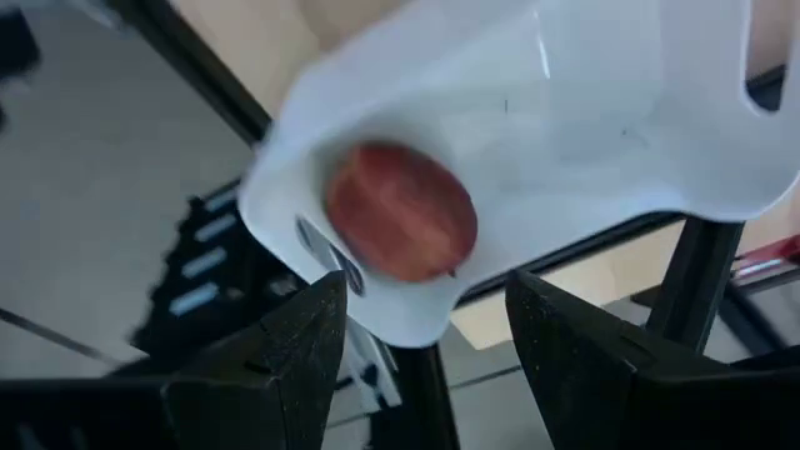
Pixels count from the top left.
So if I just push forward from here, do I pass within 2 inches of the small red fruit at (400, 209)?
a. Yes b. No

a

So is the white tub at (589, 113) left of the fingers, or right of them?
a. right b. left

a

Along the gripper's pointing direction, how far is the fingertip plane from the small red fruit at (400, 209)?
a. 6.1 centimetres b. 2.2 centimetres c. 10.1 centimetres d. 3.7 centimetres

c

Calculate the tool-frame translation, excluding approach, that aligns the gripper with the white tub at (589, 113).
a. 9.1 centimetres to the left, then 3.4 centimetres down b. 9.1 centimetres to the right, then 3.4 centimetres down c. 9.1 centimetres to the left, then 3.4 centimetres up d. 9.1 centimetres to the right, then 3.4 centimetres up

d

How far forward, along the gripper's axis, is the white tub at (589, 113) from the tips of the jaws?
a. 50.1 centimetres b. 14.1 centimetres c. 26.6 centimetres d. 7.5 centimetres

b

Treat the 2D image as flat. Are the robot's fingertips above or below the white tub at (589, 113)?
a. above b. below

b

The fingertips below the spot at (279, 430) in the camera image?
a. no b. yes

a

